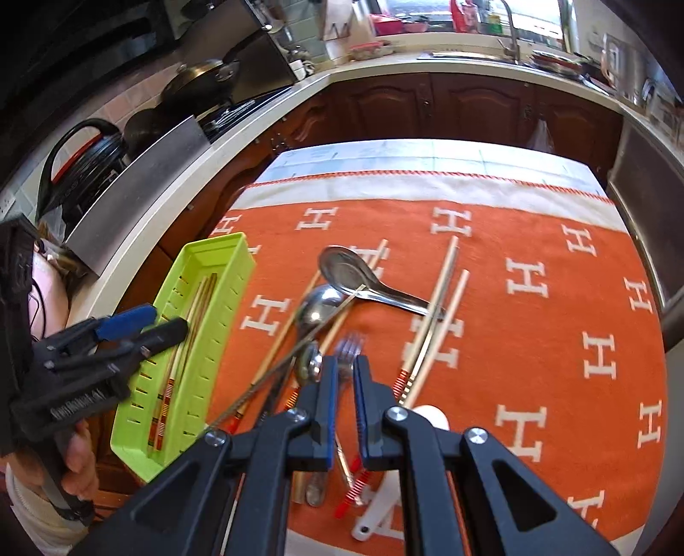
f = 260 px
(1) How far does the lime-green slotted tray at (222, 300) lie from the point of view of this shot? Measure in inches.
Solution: 10.1 inches.
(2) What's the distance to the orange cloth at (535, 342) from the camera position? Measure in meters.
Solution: 0.180 meters.
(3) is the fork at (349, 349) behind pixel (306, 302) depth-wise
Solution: No.
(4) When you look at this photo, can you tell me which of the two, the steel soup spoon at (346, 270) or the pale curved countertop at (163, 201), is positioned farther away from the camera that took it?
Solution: The pale curved countertop.
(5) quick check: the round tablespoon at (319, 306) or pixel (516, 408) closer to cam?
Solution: Pixel (516, 408).
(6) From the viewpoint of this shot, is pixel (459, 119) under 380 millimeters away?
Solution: No.
